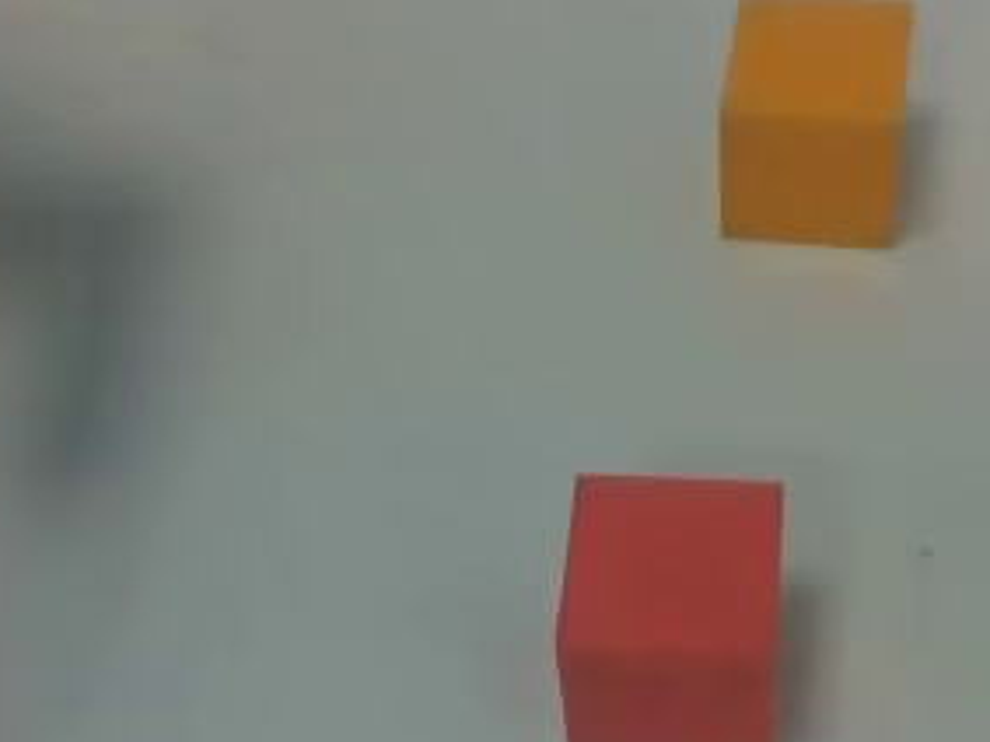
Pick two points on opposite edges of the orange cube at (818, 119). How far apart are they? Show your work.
True size: about 4.0 cm
Edges: (722, 113), (903, 125)
Size in pixels = sqrt((903 - 722)^2 + (125 - 113)^2) = 181 px
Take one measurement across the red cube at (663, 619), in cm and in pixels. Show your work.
True size: about 3.9 cm
Edges: (561, 617), (778, 623)
Size in pixels = sqrt((778 - 561)^2 + (623 - 617)^2) = 217 px
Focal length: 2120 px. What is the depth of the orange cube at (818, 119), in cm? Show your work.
Distance from the camera = focal length * true size / size in pixels = 2120 * 4.0 / 181 = 46.9 cm
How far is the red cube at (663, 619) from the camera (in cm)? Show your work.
Distance from the camera = focal length * true size / size in pixels = 2120 * 3.9 / 217 = 38.1 cm
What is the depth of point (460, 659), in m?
0.429
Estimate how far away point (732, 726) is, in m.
0.400
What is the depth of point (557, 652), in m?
0.388
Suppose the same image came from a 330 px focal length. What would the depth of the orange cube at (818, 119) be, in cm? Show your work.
Distance from the camera = focal length * true size / size in pixels = 330 * 4.0 / 181 = 7.3 cm
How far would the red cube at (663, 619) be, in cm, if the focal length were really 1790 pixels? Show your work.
Distance from the camera = focal length * true size / size in pixels = 1790 * 3.9 / 217 = 32.2 cm
